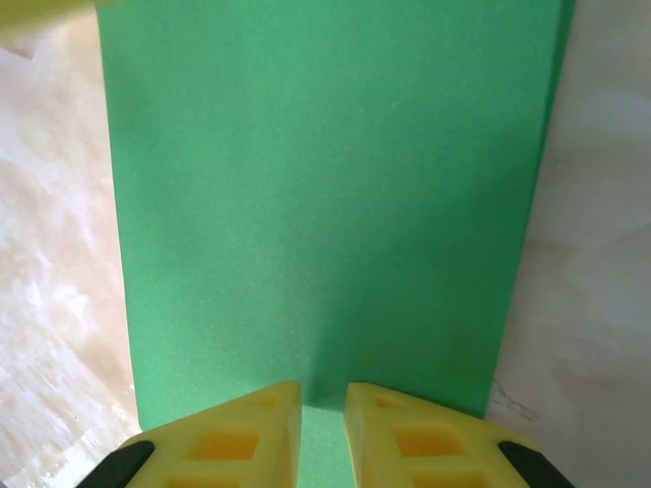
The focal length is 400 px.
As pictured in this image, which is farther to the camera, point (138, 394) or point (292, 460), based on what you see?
point (138, 394)

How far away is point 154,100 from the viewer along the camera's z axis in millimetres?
89

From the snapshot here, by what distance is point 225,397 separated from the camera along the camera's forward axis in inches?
4.42

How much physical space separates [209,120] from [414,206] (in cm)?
4.7

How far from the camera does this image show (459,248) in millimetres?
68

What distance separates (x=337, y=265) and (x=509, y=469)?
4.4 centimetres

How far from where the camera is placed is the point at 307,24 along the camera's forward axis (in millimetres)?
67

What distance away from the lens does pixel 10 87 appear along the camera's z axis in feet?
0.373

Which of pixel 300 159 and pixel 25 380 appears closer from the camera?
pixel 300 159

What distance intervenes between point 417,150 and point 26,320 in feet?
0.568

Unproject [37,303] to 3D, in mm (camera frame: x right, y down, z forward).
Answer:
(-111, 21, 152)

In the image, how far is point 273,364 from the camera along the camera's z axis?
0.099m

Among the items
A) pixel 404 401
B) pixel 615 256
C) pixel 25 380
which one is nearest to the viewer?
pixel 615 256

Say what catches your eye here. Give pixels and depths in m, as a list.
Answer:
- pale marbled table (52, 306): 0.147 m

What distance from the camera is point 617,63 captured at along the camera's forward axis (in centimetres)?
5.0

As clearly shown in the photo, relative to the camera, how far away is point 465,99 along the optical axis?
0.060 metres

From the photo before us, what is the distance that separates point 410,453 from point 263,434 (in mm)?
27

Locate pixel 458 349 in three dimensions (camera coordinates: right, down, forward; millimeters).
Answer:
(25, 19, 74)
